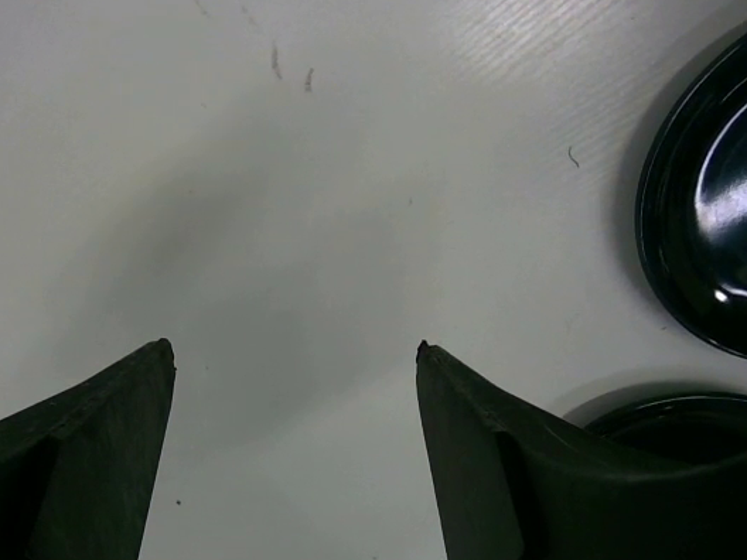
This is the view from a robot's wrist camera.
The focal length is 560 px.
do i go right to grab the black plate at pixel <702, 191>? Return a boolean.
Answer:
true
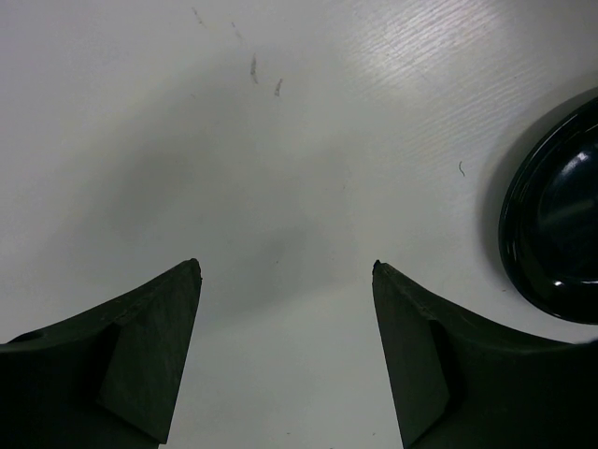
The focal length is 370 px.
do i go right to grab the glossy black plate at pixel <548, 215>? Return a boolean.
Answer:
true
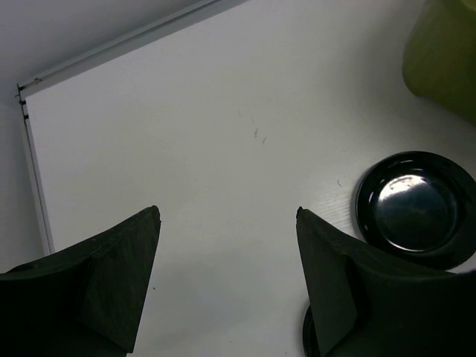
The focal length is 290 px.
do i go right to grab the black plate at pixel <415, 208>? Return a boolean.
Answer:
true
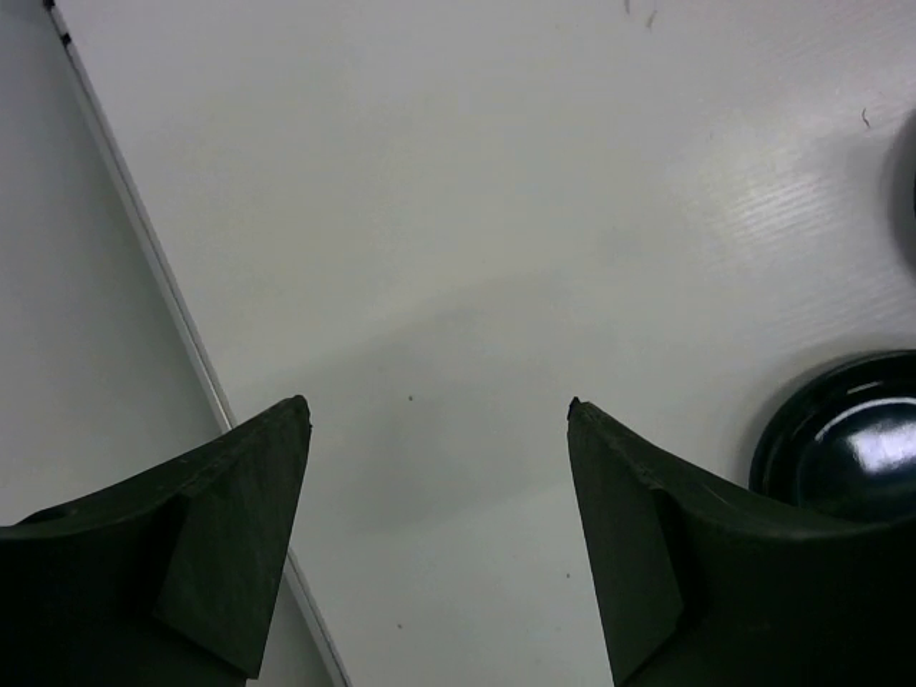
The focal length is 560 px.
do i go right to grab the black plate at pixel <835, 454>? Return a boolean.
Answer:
true
